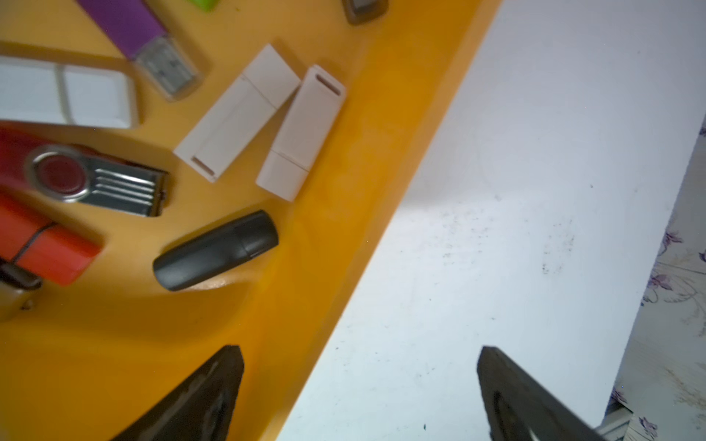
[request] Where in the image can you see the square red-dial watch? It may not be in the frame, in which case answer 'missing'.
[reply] missing
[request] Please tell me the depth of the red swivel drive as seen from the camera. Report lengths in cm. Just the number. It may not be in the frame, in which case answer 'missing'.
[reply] 9.2
